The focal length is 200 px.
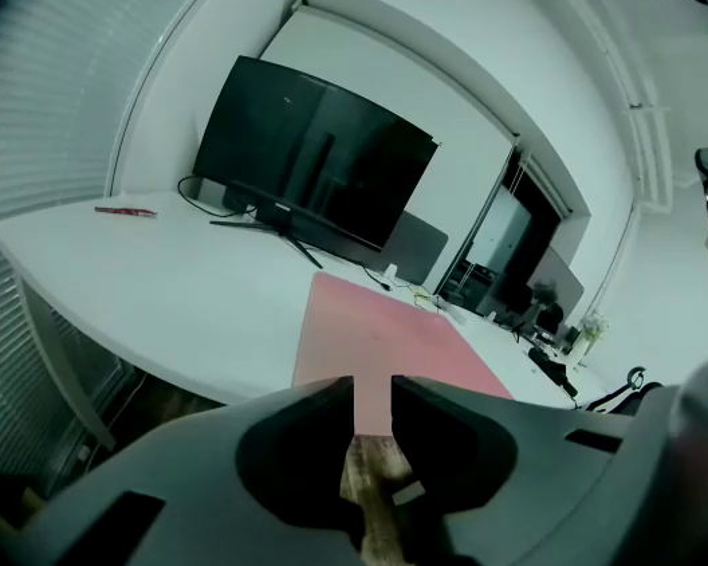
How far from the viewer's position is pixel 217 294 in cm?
28.6

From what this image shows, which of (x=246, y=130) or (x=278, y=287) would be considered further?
(x=246, y=130)

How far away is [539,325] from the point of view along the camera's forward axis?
2.917ft

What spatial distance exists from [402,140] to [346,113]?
0.548ft

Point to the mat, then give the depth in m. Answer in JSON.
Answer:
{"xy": [384, 335], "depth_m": 0.377}

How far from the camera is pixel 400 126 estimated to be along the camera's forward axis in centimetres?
45.7

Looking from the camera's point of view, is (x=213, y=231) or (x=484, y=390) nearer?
(x=484, y=390)

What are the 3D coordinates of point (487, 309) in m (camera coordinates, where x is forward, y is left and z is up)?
(0.929, -0.693, -0.139)

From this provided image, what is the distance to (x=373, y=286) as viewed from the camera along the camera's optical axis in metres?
0.63

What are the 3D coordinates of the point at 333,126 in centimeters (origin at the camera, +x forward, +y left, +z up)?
(46.0, 6.1, 41.4)

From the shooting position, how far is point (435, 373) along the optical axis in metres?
0.33

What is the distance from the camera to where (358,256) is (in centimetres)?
74.8

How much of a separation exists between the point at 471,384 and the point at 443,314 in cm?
38.3

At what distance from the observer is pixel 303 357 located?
0.823 feet

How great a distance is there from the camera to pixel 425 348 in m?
0.40

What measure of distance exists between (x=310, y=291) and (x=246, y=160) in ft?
1.42

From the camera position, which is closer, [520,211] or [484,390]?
[484,390]

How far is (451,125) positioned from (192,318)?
3.843 feet
